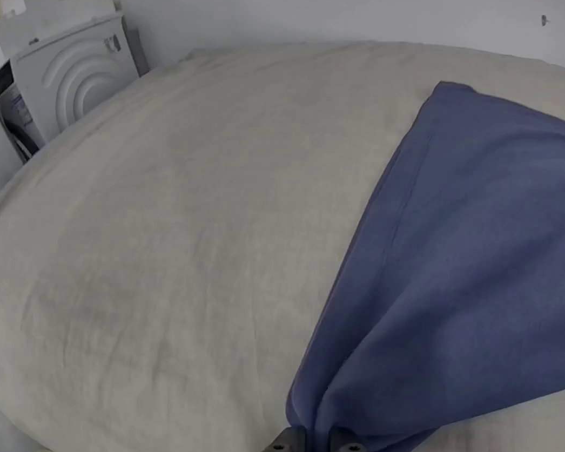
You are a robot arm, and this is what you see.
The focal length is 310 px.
Question: The spot at <512, 346> closer than the spot at <149, 329>? Return a boolean.
Answer: True

Question: Which is closest to the camera between the spot at <233, 98> and the spot at <292, 191>?
Answer: The spot at <292, 191>.

Question: Distance of the spot at <208, 233> from the lens?
Answer: 208 millimeters.

Question: the spot at <474, 278> vs the spot at <110, 292>, which is further away
Answer: The spot at <110, 292>.

